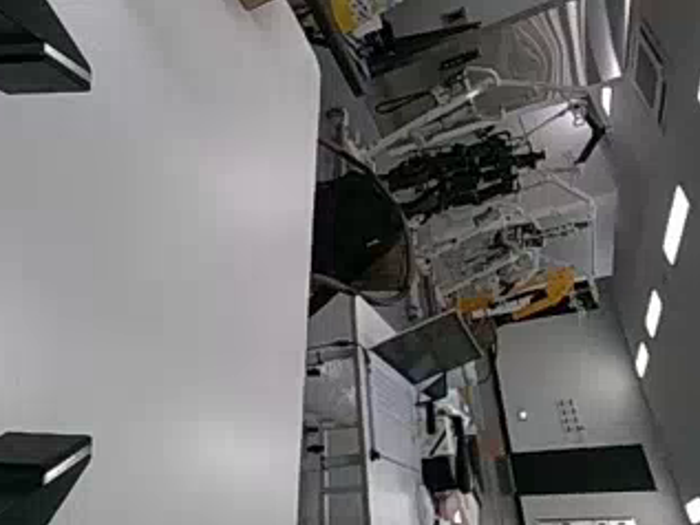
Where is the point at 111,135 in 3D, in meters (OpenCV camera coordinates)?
(-0.195, -0.104, 0.378)

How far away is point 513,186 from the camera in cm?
333.0

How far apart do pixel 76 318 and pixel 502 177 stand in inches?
126.64

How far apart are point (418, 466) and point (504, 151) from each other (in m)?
2.249

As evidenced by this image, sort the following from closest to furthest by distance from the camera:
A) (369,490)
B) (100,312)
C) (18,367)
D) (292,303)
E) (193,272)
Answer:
1. (18,367)
2. (100,312)
3. (193,272)
4. (292,303)
5. (369,490)

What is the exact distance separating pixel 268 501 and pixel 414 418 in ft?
3.178

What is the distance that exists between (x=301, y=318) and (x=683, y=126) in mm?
5124

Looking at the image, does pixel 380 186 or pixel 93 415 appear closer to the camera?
pixel 93 415

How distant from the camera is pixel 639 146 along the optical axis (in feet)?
18.671

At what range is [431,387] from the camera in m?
1.448

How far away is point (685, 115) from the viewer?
4.427 meters

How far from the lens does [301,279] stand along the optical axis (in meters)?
0.672

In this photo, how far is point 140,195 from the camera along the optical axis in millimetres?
394

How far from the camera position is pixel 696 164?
4451 millimetres

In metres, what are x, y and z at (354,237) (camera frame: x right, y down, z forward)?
(0.011, -0.078, 1.483)

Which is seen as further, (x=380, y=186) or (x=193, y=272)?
(x=380, y=186)

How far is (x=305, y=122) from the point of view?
0.832 meters

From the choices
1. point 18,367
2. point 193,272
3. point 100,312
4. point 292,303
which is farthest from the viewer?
point 292,303

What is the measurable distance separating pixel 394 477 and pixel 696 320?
5579 mm

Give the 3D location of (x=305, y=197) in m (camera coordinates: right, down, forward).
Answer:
(-0.071, -0.103, 0.757)

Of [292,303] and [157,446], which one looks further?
[292,303]

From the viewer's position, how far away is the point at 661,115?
4889 mm

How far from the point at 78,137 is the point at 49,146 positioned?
29 millimetres
